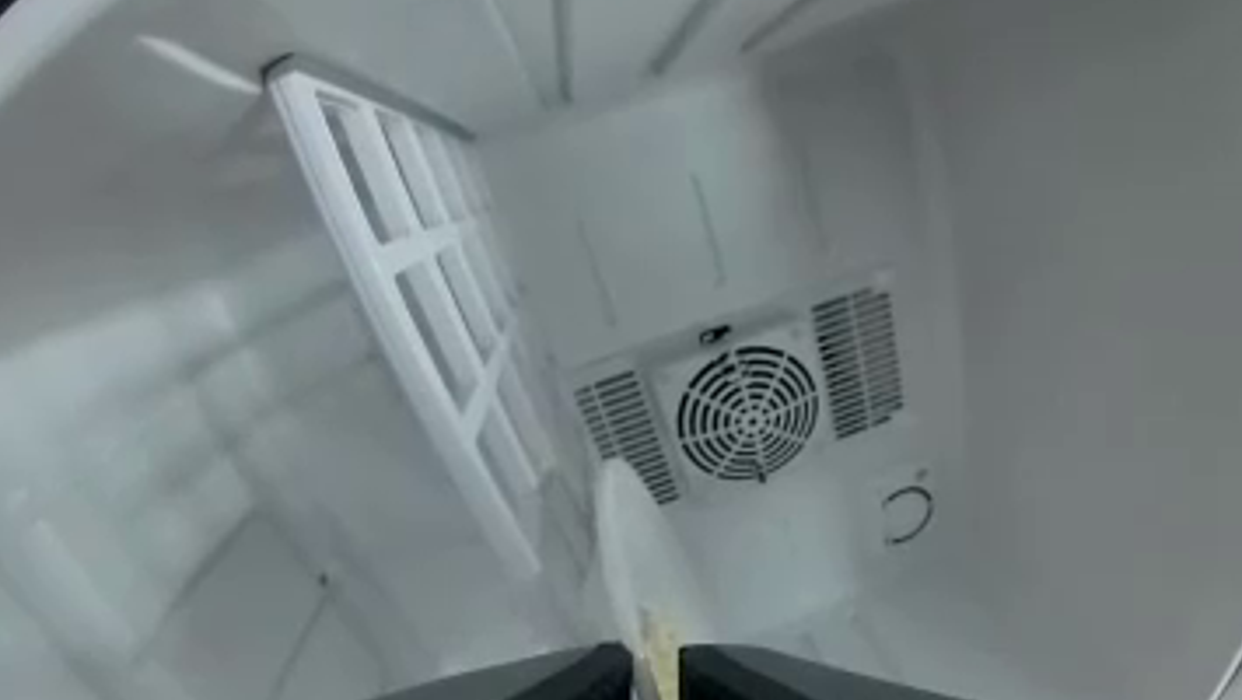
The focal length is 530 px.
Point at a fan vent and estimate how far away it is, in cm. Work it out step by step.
Pixel: (743, 407)
Endpoints: (676, 413), (820, 413)
Size in pixels = 820 - 676 = 144 px
Real size: about 8.2 cm
Depth = focal length * real size / size in pixels = 530 * 8.2 / 144 = 30.2 cm
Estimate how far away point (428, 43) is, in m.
0.083
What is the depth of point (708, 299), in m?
0.265
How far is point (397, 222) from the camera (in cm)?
9.7
